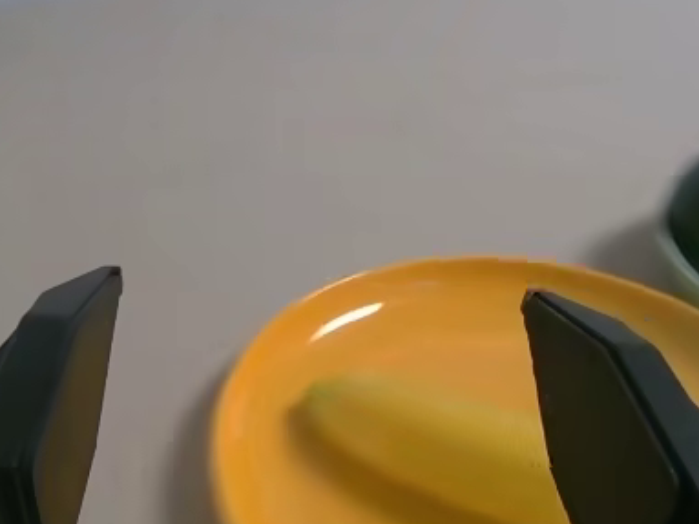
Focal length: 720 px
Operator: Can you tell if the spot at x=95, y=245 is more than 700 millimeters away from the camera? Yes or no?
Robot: no
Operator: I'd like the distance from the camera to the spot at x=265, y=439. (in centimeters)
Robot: 24.2 centimeters, roughly.
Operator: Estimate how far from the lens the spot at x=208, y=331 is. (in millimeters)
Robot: Its depth is about 299 millimeters.
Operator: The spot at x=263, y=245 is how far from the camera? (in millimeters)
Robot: Close to 350 millimeters.
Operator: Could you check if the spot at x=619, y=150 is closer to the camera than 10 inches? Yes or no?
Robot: no
